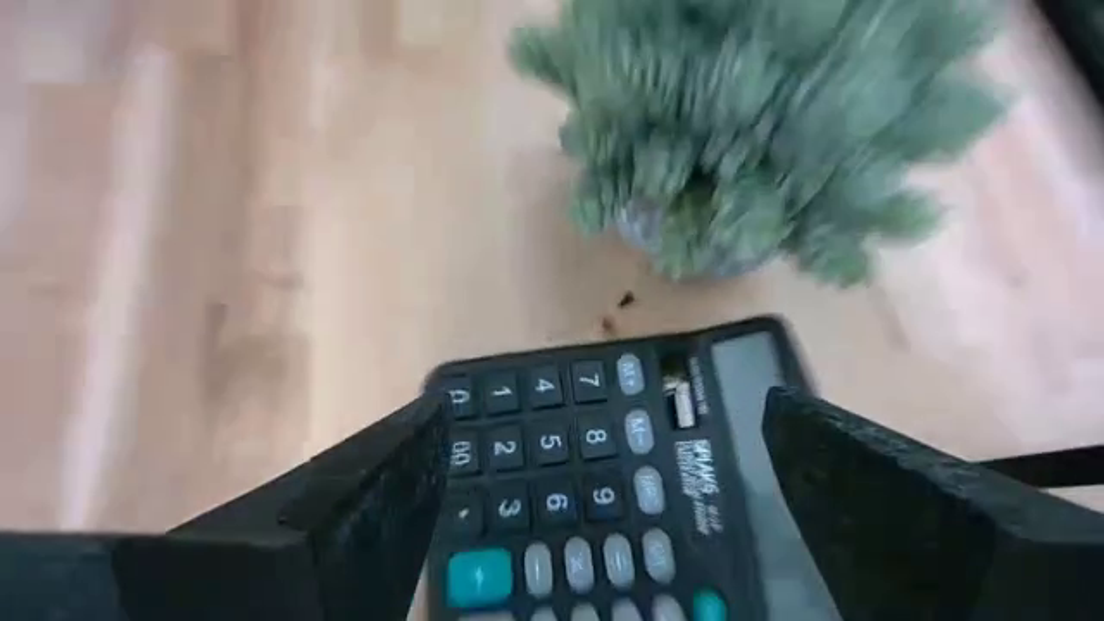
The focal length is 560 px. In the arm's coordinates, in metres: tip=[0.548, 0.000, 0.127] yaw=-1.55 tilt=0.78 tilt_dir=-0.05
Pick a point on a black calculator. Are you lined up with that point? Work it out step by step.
Black calculator: pixel (594, 475)
Where the gripper would land if lowered vertically: (562, 480)
Gap right in the image ≈ 0.012 m
Gap up in the image ≈ 0.002 m
Image right, in the arm's axes = (cos(yaw), sin(yaw)) = (cos(-1.55), sin(-1.55)) = (0.021, -1.000)
Image up, in the arm's axes = (-sin(yaw), cos(yaw)) = (1.000, 0.021)
Move = gap right * image right + gap up * image up = 0.012 * (0.021, -1.000) + 0.002 * (1.000, 0.021) = (0.002, -0.012) m
Goal = tip + move = (0.548, 0.000) + (0.002, -0.012) = (0.550, -0.012) m
Distance to move = sqrt(0.002^2 + (-0.012)^2) = 0.012 m
Lined up (within 0.02 m)? 0.012 < 0.02, so yes
